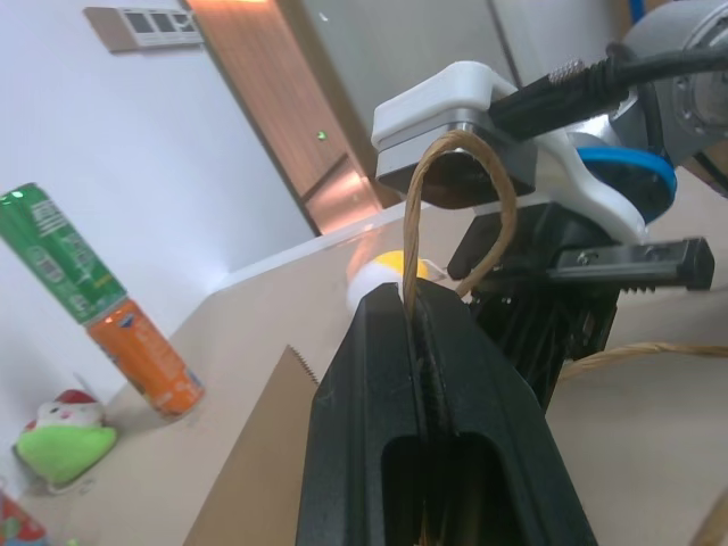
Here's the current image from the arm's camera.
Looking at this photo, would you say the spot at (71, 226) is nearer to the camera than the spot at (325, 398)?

no

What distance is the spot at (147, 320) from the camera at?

48.6 cm

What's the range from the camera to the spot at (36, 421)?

49.5 cm

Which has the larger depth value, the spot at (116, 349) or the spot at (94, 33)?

the spot at (94, 33)

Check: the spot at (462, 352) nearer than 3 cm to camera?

no

